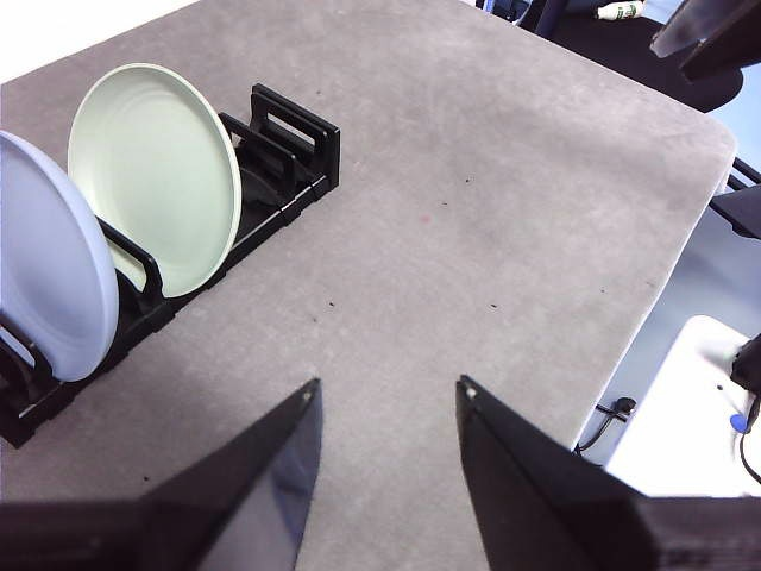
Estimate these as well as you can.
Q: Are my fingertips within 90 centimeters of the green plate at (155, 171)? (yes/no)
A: Yes.
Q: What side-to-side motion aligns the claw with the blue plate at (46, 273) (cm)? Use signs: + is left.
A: 27.4
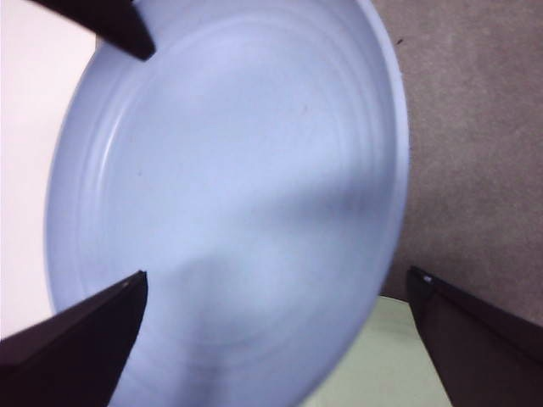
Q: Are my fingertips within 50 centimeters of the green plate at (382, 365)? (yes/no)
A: Yes.
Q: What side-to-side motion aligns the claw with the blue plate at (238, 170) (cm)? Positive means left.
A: 2.0
